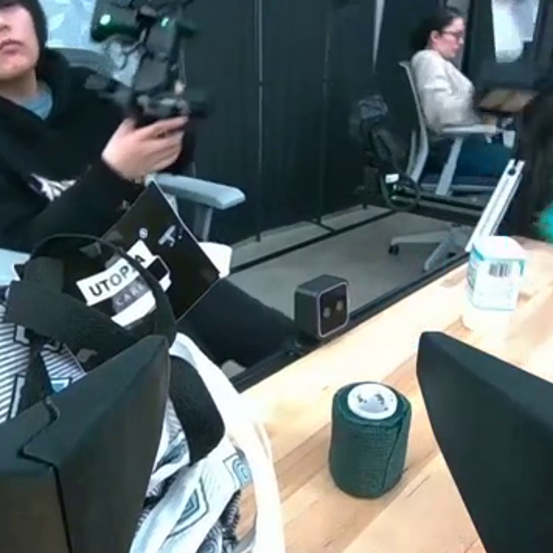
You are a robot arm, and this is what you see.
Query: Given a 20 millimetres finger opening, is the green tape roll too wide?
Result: Yes.
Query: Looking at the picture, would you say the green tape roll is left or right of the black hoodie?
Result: right
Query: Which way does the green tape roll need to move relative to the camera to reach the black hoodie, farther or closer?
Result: farther
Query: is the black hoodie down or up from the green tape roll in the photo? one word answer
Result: up
